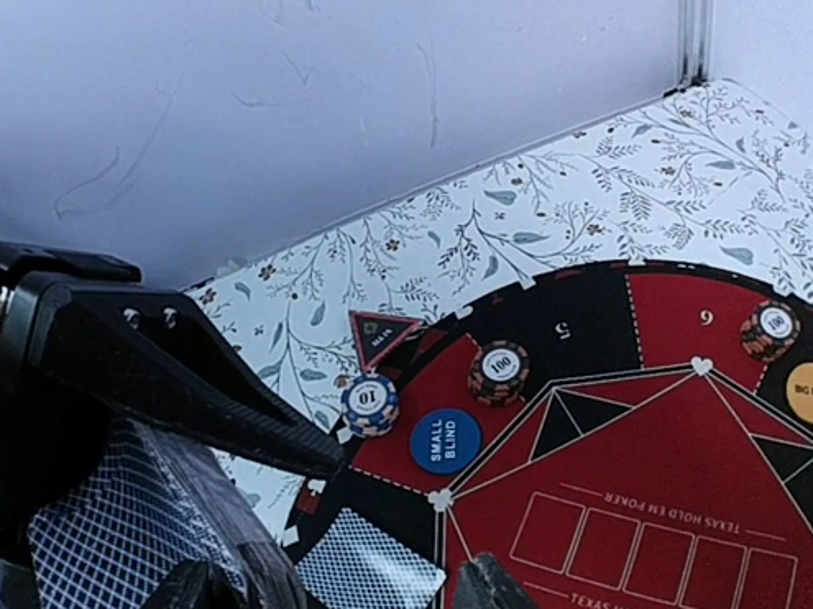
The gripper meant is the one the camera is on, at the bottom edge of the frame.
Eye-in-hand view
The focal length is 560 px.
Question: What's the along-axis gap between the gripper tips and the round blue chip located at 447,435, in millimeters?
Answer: about 229 mm

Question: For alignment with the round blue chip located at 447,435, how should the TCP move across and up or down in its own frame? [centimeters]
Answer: 8.1 cm right, 15.3 cm down

